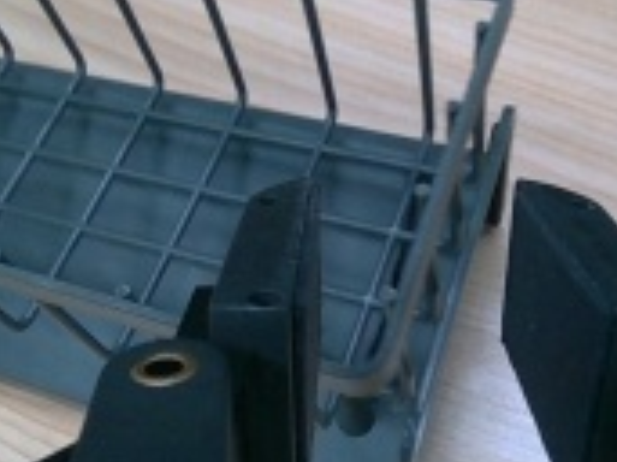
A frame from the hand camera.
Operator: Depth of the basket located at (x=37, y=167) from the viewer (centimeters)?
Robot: The distance from the camera to the basket located at (x=37, y=167) is 24.3 cm.
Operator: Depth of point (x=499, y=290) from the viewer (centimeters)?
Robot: The distance from the camera to point (x=499, y=290) is 22.9 cm.
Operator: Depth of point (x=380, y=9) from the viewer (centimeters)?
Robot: The distance from the camera to point (x=380, y=9) is 29.6 cm.
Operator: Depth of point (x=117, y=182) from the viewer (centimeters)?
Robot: The distance from the camera to point (x=117, y=182) is 23.5 cm.
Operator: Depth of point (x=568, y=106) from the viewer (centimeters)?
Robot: The distance from the camera to point (x=568, y=106) is 25.9 cm.
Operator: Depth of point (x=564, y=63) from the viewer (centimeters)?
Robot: The distance from the camera to point (x=564, y=63) is 26.7 cm.
